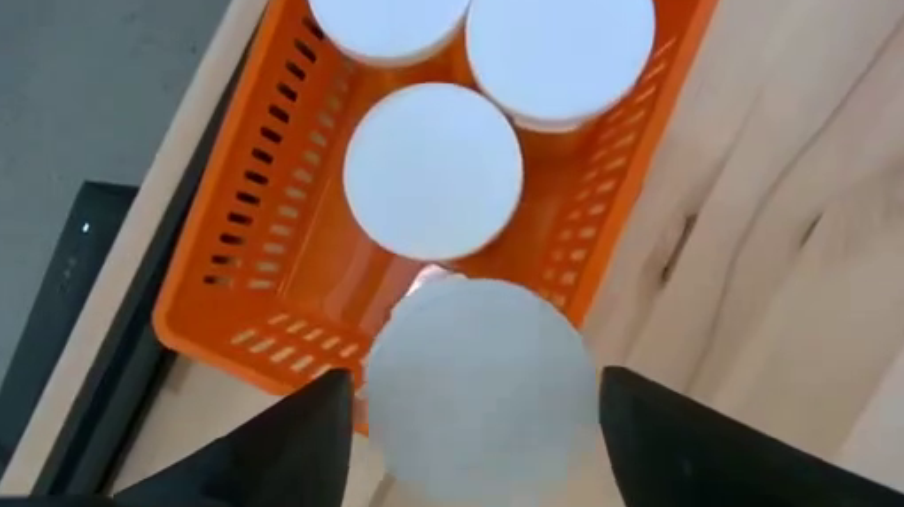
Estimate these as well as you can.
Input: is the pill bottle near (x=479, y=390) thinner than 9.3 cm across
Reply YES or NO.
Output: YES
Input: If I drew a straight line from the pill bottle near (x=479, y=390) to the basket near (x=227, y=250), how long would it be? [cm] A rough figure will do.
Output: Somewhere around 11 cm.
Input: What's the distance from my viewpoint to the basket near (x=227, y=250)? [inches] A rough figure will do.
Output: It's about 7 in away.
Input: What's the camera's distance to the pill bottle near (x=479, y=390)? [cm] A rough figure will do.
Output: It's 10 cm away.
